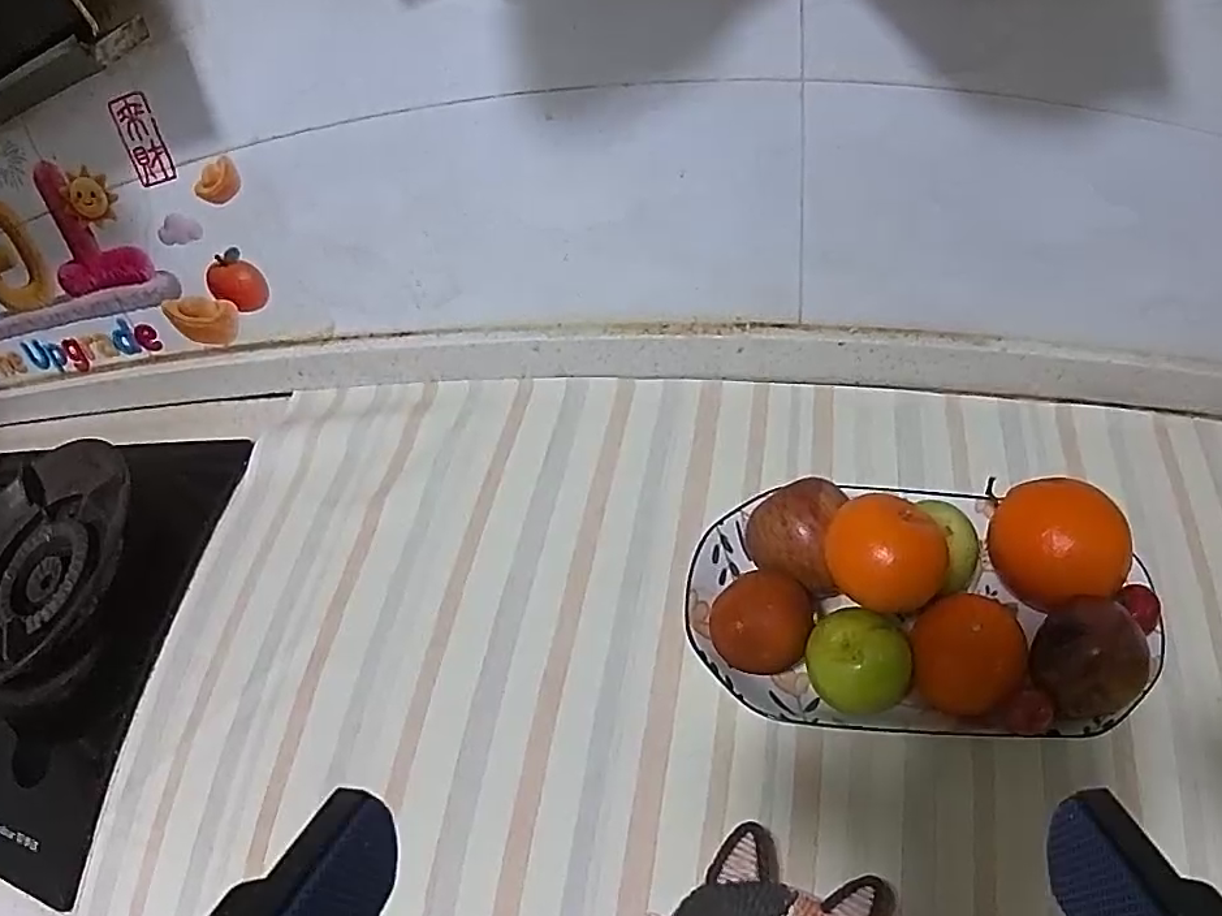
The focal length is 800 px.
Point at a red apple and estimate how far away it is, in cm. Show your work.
Position in the image: (798, 531)
Opposite edges: (790, 576), (797, 481)
Size in pixels = sqrt((797 - 790)^2 + (576 - 481)^2) = 95 px
True size: about 5.0 cm
Distance = focal length * true size / size in pixels = 800 * 5.0 / 95 = 42.1 cm
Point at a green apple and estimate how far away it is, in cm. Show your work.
Position in the image: (858, 659)
Opposite edges: (858, 608), (858, 716)
Size in pixels = 716 - 608 = 108 px
True size: about 5.2 cm
Distance = focal length * true size / size in pixels = 800 * 5.2 / 108 = 38.5 cm
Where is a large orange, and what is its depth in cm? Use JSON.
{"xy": [1061, 541], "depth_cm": 39.5}
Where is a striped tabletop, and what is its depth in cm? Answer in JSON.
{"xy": [479, 616], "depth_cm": 47.3}
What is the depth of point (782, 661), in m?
0.398
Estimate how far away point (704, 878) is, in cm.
37.7
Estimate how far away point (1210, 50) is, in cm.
32.2
